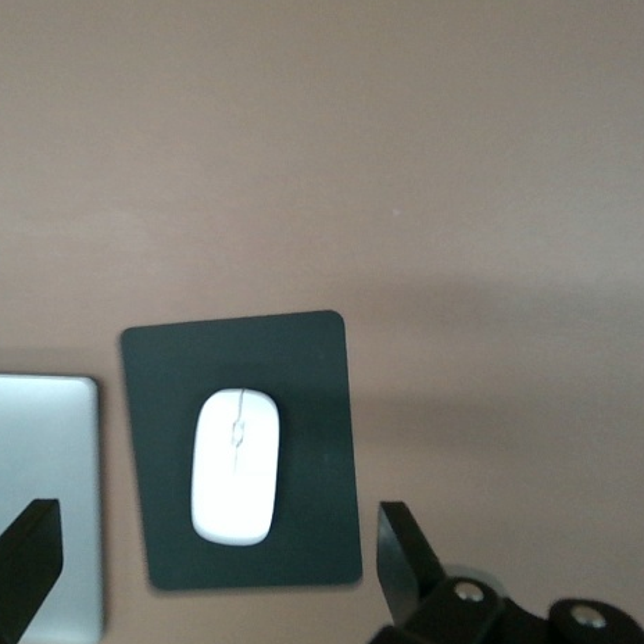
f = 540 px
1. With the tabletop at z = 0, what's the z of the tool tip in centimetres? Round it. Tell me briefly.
The drop is 23 cm.
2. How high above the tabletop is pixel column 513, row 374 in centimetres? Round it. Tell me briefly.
It's 0 cm up.
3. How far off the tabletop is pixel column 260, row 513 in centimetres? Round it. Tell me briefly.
It's 2 cm up.
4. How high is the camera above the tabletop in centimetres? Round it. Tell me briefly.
It's 38 cm up.
